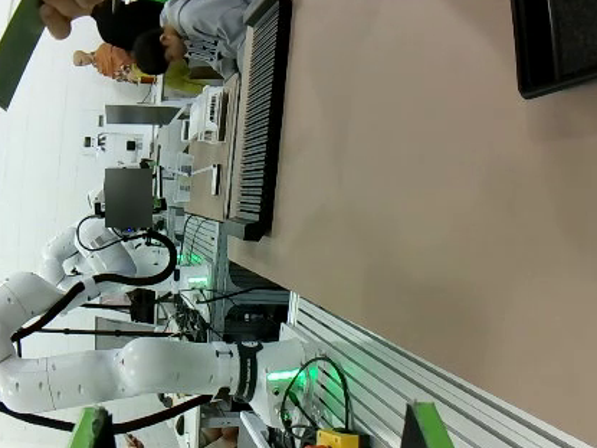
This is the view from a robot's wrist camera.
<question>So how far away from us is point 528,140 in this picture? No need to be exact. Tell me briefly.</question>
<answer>Its depth is about 36 centimetres.</answer>
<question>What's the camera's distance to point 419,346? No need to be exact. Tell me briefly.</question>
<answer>About 47 centimetres from the camera.</answer>
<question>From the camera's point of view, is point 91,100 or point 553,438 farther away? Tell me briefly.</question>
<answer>Probably point 91,100.</answer>
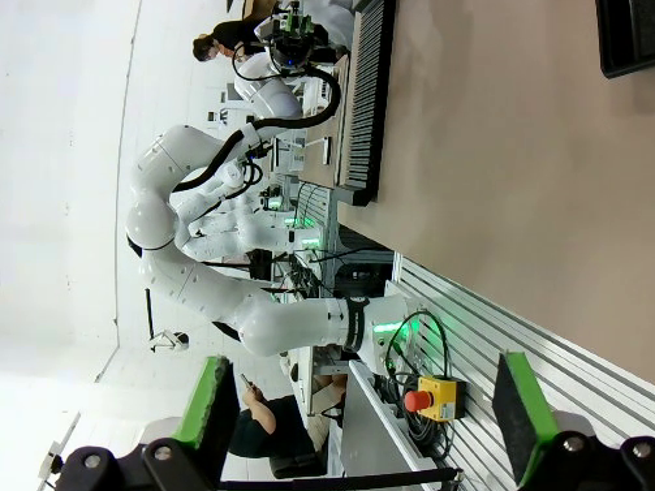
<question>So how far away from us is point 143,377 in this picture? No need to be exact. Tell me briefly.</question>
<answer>Its depth is about 481 centimetres.</answer>
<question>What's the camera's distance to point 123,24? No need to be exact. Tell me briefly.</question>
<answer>About 443 centimetres from the camera.</answer>
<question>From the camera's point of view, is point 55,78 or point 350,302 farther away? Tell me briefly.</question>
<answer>Probably point 55,78.</answer>
